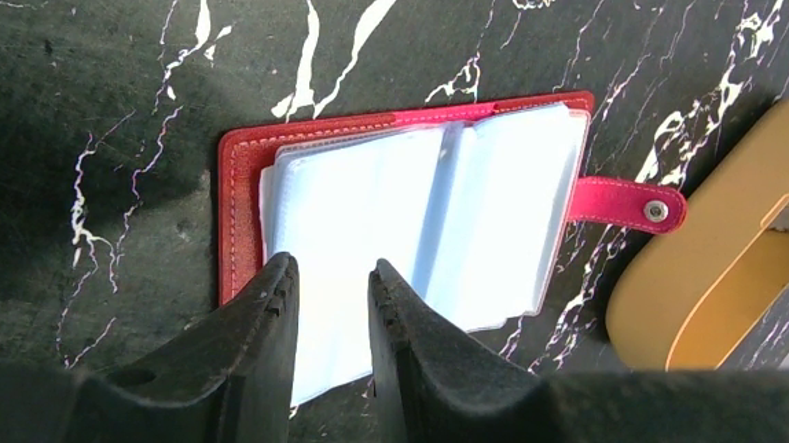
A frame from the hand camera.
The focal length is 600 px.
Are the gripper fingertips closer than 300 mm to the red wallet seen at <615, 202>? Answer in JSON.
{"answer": true}
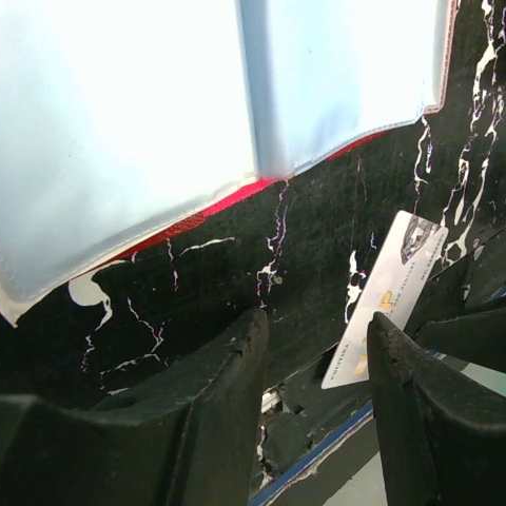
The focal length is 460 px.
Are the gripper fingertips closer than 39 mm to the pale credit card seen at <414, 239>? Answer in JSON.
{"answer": false}
